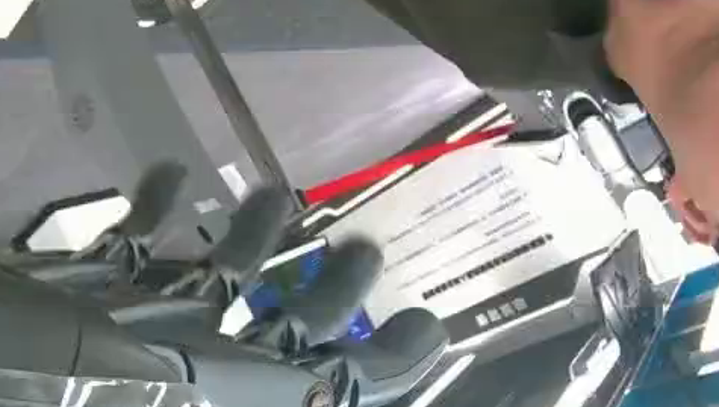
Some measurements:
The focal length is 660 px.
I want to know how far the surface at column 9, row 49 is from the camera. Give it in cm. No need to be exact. ~195 centimetres
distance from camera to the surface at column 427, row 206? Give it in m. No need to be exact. ~7.16 metres
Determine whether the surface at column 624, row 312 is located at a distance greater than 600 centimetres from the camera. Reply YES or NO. NO
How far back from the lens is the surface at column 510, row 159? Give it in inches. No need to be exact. ~268 inches
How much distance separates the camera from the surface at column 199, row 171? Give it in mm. ~1498 millimetres
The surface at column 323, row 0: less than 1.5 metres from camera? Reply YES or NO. NO
